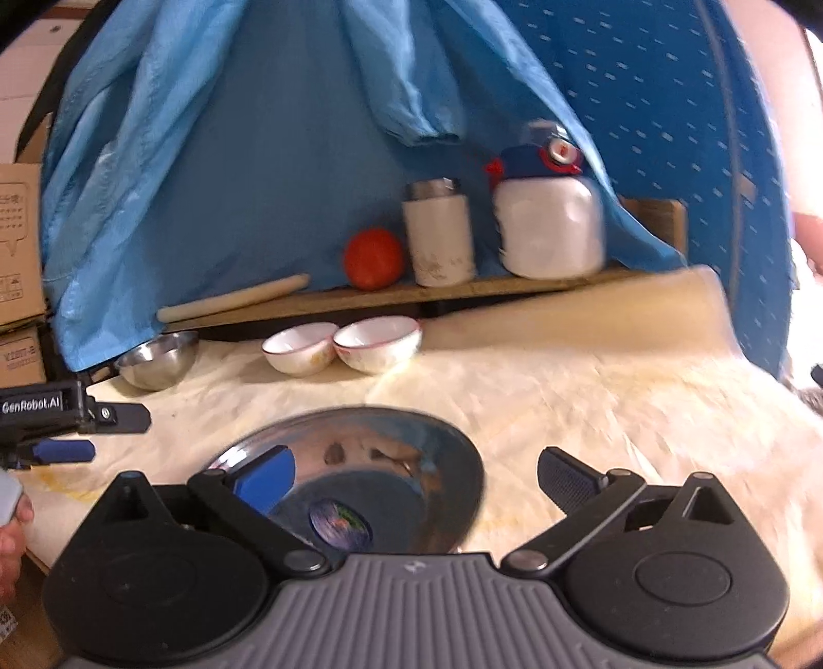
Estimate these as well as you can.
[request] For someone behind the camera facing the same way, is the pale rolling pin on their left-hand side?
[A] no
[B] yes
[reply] B
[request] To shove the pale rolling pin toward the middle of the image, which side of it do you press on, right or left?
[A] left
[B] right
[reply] A
